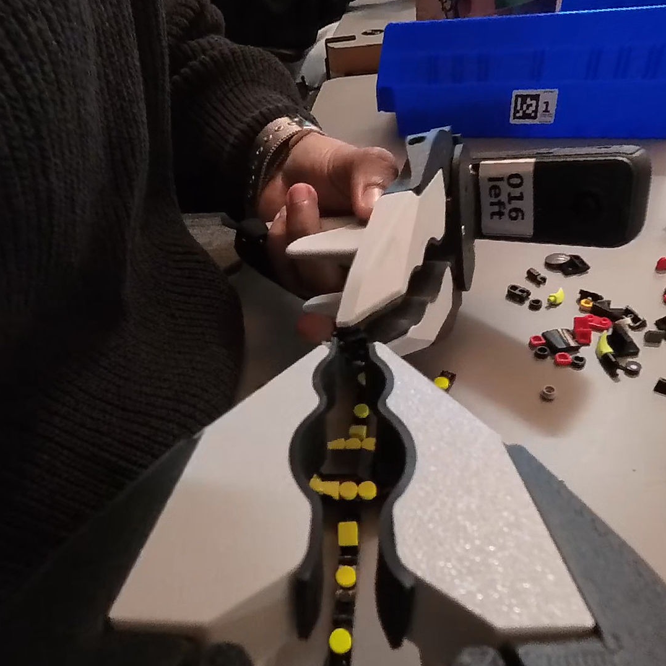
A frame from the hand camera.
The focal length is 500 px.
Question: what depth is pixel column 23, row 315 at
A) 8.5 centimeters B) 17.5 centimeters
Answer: B

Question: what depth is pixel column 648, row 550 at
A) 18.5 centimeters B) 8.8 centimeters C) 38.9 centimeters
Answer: A

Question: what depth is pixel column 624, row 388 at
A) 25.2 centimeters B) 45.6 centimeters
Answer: A

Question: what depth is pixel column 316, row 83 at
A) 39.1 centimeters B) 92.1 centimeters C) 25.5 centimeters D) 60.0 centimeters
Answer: B

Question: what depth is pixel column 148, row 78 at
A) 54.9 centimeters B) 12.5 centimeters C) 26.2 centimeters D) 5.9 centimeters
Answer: C

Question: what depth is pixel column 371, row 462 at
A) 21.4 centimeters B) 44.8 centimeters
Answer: A

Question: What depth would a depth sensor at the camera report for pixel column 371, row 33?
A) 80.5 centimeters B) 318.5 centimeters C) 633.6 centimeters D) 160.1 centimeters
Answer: A

